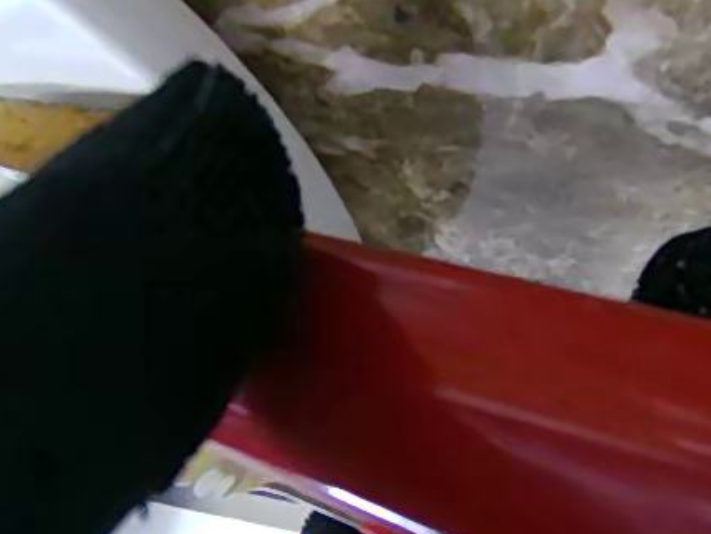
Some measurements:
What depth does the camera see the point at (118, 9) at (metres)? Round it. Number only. 0.14
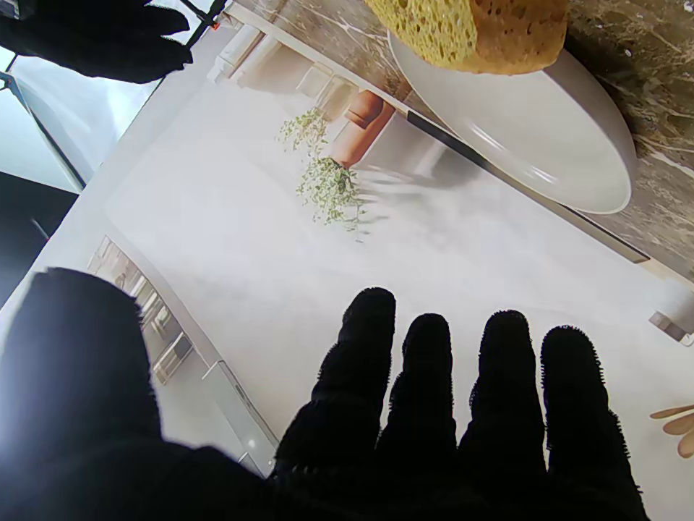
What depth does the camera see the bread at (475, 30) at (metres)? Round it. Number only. 0.13
